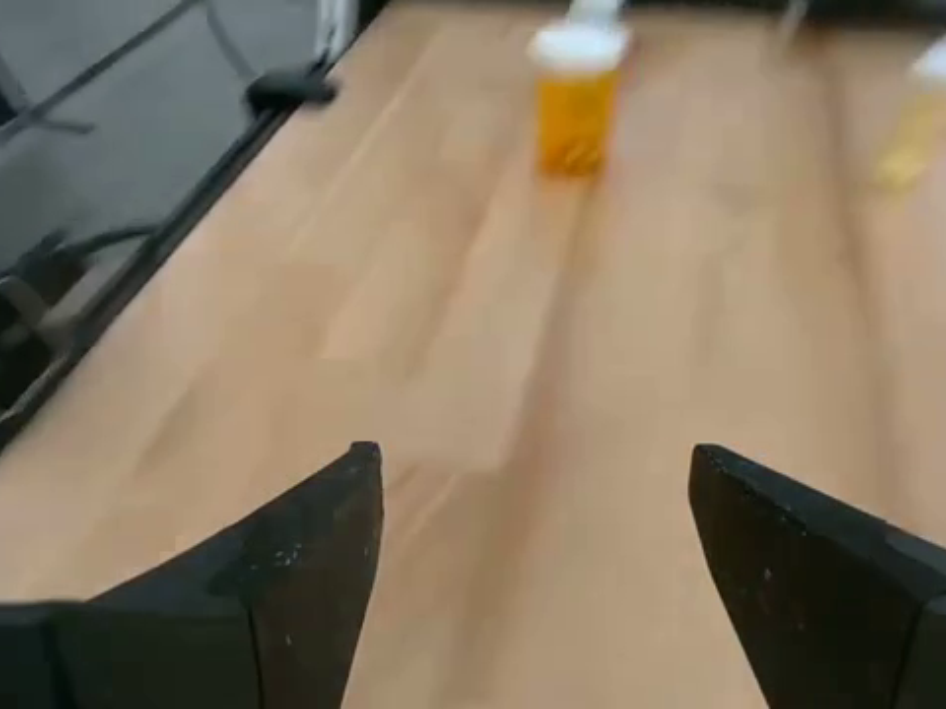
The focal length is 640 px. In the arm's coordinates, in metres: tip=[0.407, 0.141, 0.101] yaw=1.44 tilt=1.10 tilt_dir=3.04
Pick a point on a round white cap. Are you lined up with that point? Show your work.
Round white cap: at (576, 48)
Going straight down, the gripper lands at: (541, 669)
Offset right in the image ≈ 0.030 m
Offset up in the image ≈ 0.256 m
Image right, in the arm's axes = (cos(yaw), sin(yaw)) = (cos(1.44), sin(1.44)) = (0.130, 0.991)
Image up, in the arm's axes = (-sin(yaw), cos(yaw)) = (-0.991, 0.130)
Move = offset right × image right + offset up × image up = 0.030 × (0.130, 0.991) + 0.256 × (-0.991, 0.130) = (-0.250, 0.063) m
Goal = tip + move = (0.407, 0.141) + (-0.250, 0.063) = (0.157, 0.204) m
Length of the move = √((-0.250)² + 0.063²) = 0.258 m
Lined up (within 0.02 m)? 0.258 ≥ 0.02, so no
